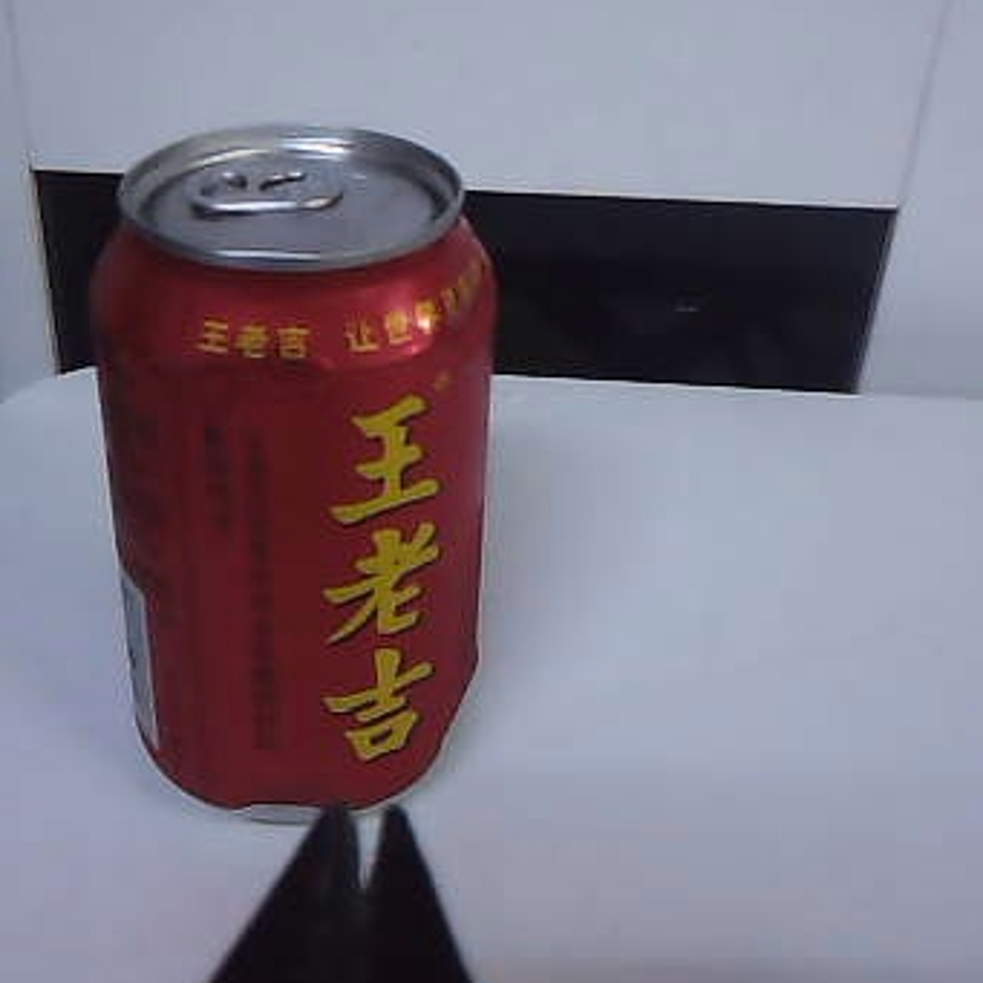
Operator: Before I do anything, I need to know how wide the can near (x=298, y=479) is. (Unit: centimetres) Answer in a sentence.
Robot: Measured across, the can near (x=298, y=479) comes to 6 centimetres.
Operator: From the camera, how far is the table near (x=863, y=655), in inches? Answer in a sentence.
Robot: Measured from the camera, the table near (x=863, y=655) is 11 inches away.
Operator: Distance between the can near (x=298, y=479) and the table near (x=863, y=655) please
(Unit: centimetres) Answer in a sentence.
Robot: In the real scene, the can near (x=298, y=479) and the table near (x=863, y=655) are separated by 15 centimetres, point to point.
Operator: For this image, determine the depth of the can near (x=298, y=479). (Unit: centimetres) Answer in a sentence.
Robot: The camera is separated from the can near (x=298, y=479) by 19 centimetres.
